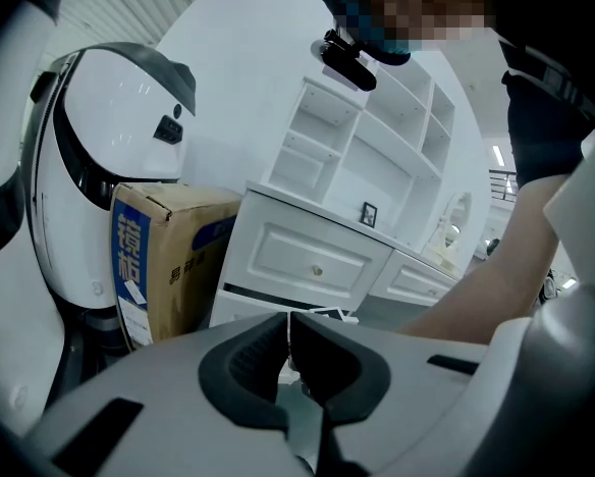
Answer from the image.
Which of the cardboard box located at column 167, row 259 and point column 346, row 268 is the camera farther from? point column 346, row 268
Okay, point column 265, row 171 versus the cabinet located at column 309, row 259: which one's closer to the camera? the cabinet located at column 309, row 259
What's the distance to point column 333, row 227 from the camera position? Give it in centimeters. 33.4 centimeters
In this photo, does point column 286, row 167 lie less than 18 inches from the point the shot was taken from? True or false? false
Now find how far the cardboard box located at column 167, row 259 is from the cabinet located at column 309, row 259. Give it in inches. 11.9 inches
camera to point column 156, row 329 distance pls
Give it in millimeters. 273 millimeters
